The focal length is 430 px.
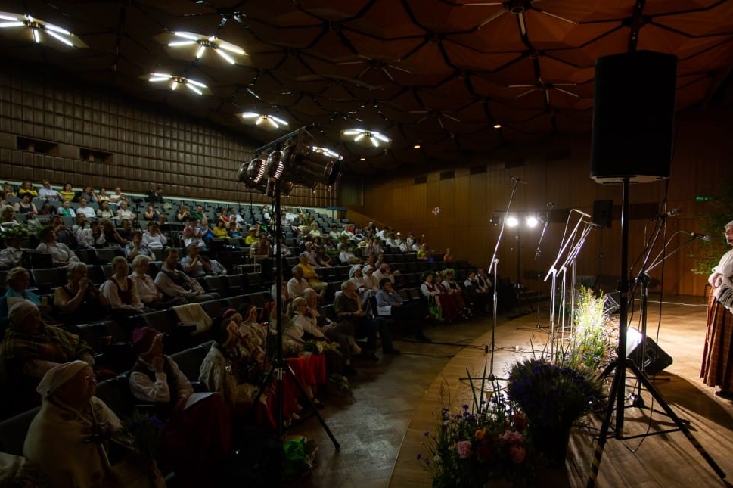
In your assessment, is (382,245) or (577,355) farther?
(382,245)

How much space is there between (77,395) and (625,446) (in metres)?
2.75

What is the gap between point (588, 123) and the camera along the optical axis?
10.9 m

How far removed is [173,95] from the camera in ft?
38.3

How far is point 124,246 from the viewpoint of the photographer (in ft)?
22.3

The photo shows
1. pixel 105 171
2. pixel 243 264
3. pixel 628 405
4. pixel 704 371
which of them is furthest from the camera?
pixel 105 171

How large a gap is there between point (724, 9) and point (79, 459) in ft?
26.5

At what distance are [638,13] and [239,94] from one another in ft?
28.4

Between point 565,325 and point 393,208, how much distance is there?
39.1ft

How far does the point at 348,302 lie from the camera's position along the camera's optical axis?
542cm

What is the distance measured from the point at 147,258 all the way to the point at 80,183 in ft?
28.0

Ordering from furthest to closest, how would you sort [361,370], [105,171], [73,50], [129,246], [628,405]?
[105,171]
[73,50]
[129,246]
[361,370]
[628,405]

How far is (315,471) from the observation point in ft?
8.33

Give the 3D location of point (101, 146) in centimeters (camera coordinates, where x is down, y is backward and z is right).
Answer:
(-256, -1139, -699)

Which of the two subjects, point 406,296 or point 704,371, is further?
point 406,296

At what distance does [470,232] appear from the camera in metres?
14.5

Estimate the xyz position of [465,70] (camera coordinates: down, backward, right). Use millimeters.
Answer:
(-3393, -8565, 1946)

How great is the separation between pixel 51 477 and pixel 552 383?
2.24m

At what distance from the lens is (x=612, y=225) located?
1117 cm

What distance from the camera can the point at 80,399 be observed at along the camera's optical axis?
1.74 m

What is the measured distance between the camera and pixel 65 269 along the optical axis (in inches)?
183

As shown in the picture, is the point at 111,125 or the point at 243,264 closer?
the point at 243,264

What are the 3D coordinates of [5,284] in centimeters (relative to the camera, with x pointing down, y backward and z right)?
(33, -339, -287)
